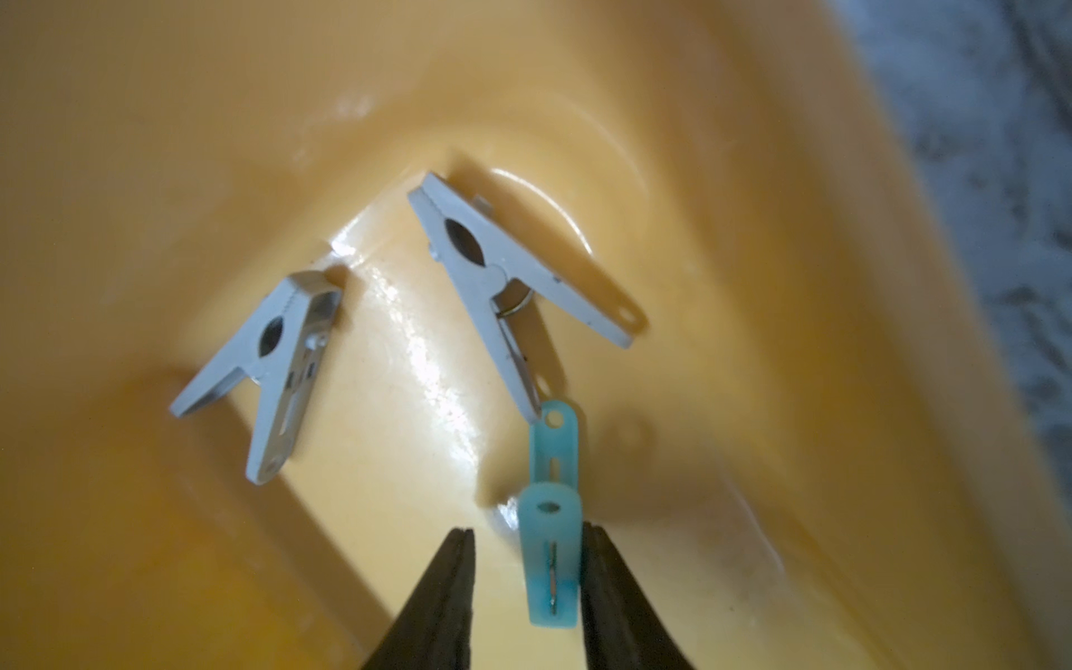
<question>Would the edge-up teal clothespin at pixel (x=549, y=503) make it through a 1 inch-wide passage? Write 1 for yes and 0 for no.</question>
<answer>1</answer>
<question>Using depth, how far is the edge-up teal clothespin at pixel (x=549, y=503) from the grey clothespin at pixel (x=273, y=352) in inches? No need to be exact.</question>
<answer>About 3 inches</answer>
